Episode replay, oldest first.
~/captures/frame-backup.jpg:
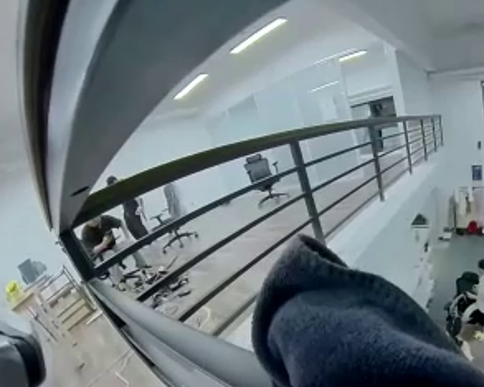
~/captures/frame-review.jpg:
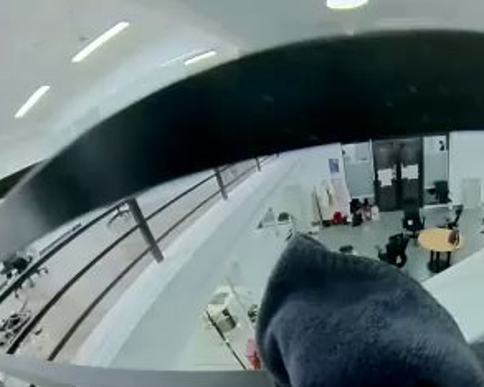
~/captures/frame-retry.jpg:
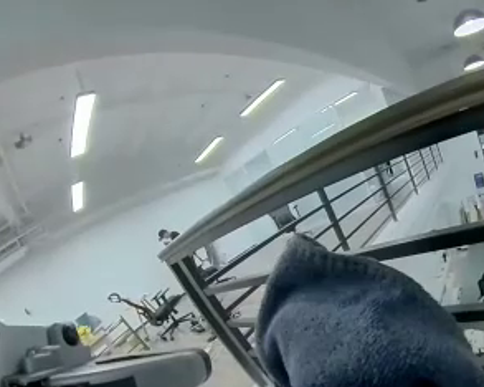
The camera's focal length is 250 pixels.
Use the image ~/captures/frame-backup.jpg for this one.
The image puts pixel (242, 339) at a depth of 125.8 cm.
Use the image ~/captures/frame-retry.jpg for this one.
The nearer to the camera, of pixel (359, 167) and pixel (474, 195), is pixel (359, 167).
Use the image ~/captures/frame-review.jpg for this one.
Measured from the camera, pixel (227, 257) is 245.8 cm away.
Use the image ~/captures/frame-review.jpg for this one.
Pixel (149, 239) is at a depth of 199.7 cm.
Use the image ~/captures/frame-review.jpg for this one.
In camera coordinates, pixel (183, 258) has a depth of 193.3 cm.
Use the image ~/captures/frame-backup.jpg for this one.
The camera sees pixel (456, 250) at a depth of 508.0 cm.
